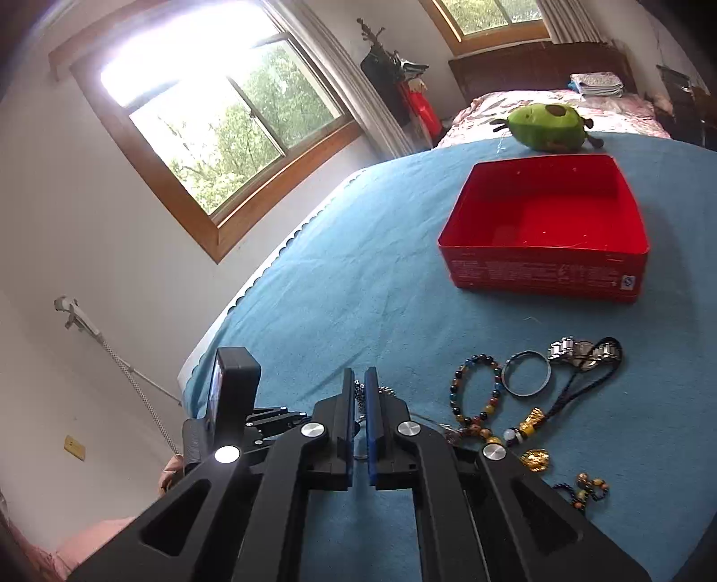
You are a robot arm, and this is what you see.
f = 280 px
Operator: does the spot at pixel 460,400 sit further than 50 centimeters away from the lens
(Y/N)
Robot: N.
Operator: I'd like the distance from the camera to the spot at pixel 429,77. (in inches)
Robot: 77.5 inches.
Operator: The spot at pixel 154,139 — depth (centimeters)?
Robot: 98.0 centimeters.
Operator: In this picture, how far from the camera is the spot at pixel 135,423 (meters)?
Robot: 1.003 meters.
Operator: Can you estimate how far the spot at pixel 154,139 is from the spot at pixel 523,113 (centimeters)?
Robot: 164.6 centimeters.
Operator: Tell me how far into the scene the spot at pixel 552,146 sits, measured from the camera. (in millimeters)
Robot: 388 millimeters.
